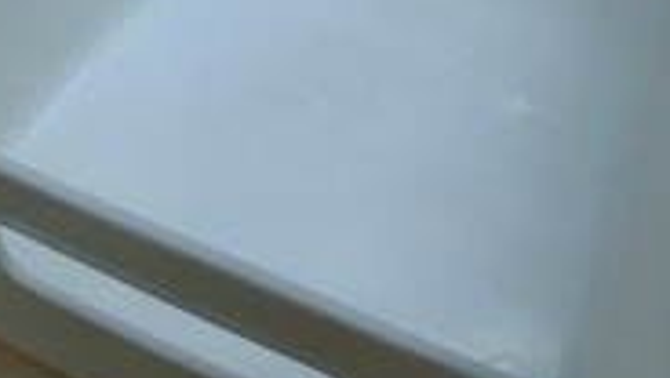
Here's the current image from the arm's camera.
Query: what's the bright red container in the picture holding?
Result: the container is actually whitish, not red, and it looks empty.
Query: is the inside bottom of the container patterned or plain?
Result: it's plain and smooth, with just a few small shiny specks.
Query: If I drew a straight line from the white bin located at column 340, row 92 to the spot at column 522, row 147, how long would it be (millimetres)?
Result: 63
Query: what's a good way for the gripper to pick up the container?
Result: grip it by the rim, near the long slot that looks like a handle.
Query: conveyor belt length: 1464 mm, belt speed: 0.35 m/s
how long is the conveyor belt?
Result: 1464 mm
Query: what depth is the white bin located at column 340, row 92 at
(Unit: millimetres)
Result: 270
